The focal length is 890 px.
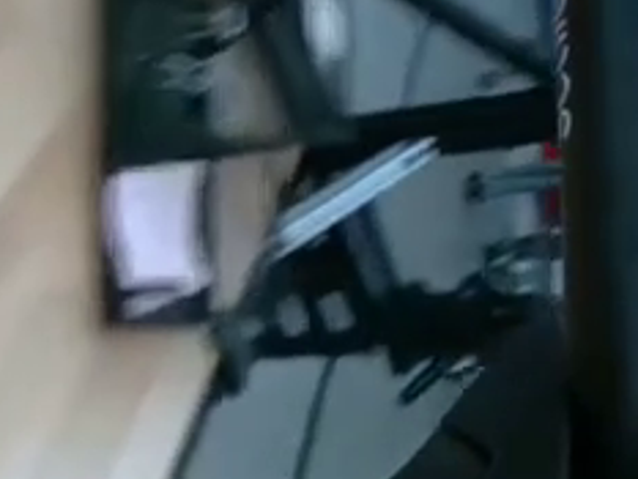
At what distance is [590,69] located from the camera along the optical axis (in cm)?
8.6

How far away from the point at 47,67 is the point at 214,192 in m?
0.15

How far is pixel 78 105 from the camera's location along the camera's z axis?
472 mm

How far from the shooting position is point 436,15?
61.9 centimetres

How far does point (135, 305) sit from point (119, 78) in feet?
0.39

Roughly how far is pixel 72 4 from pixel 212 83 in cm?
8.6

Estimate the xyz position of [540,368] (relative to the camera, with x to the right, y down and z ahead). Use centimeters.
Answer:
(2.2, 1.3, 8.6)

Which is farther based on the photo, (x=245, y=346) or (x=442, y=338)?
(x=442, y=338)

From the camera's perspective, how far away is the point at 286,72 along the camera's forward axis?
24.38 inches

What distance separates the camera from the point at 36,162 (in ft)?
1.45

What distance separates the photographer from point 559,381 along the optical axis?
0.271ft

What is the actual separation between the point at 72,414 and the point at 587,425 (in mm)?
398

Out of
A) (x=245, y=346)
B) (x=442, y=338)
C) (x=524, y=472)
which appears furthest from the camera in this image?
(x=442, y=338)

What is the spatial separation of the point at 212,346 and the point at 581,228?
503 mm

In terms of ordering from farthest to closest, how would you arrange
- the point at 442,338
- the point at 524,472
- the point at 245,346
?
the point at 442,338 → the point at 245,346 → the point at 524,472

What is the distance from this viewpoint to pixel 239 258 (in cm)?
60.0

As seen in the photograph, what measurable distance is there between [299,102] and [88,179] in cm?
19.2

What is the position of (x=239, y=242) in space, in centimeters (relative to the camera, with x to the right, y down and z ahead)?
(-4.8, 0.1, 60.0)

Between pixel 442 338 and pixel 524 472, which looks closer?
pixel 524 472

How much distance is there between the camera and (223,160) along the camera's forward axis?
0.57m

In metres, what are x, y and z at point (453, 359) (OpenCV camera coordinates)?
(0.132, 0.117, 0.861)

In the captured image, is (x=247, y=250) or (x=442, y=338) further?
(x=442, y=338)

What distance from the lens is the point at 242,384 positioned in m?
0.60
